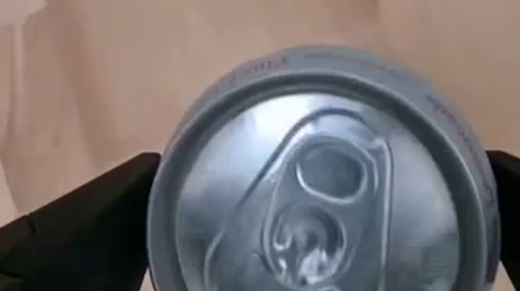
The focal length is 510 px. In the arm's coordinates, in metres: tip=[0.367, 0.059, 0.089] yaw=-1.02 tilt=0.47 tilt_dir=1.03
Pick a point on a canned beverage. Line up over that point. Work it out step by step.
Canned beverage: at (321, 222)
Spot straight below the gripper: (328, 169)
Offset right in the image ≈ 0.003 m
Offset up in the image ≈ -0.005 m
Image right, in the arm's axes = (cos(yaw), sin(yaw)) = (cos(-1.02), sin(-1.02)) = (0.523, -0.852)
Image up, in the arm's axes = (-sin(yaw), cos(yaw)) = (0.852, 0.523)
Move = offset right · image right + offset up · image up = 0.003 · (0.523, -0.852) + (-0.005) · (0.852, 0.523) = (-0.003, -0.005) m
Goal = tip + move = (0.367, 0.059) + (-0.003, -0.005) = (0.364, 0.054) m
Length of the move = √((-0.003)² + (-0.005)²) = 0.006 m
Lined up before the move (within 0.02 m)? 0.006 < 0.02, so yes
